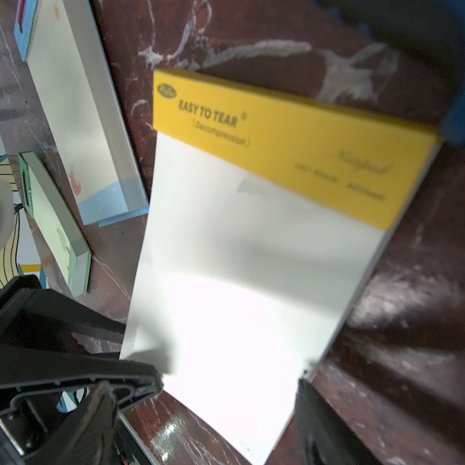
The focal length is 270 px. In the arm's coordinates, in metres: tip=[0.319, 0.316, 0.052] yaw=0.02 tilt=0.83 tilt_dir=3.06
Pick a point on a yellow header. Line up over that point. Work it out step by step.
Yellow header: at (349, 157)
Where the gripper would land: (259, 347)
Offset right in the image ≈ 0.022 m
Offset up in the image ≈ 0.075 m
Image right, in the arm's axes = (cos(yaw), sin(yaw)) = (cos(0.02), sin(0.02)) = (1.000, 0.020)
Image up, in the arm's axes = (-sin(yaw), cos(yaw)) = (-0.020, 1.000)
Move = offset right × image right + offset up × image up = 0.022 × (1.000, 0.020) + 0.075 × (-0.020, 1.000) = (0.020, 0.075) m
Goal = tip + move = (0.319, 0.316) + (0.020, 0.075) = (0.339, 0.391) m
Distance to move = √(0.020² + 0.075²) = 0.078 m
Already lined up (within 0.02 m)? 0.078 ≥ 0.02, so no
